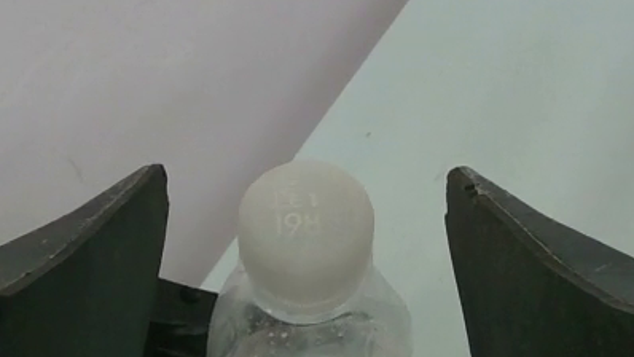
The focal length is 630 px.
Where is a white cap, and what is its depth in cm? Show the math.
Pixel: (305, 214)
Edges: (305, 160), (305, 314)
Apparent span = 314 - 160 = 154 px
Actual span: about 4.1 cm
Distance from the camera = focal length * actual span / apparent span = 630 * 4.1 / 154 = 16.8 cm
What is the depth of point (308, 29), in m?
0.92
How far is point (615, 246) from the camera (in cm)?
50.7
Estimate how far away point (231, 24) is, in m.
0.85
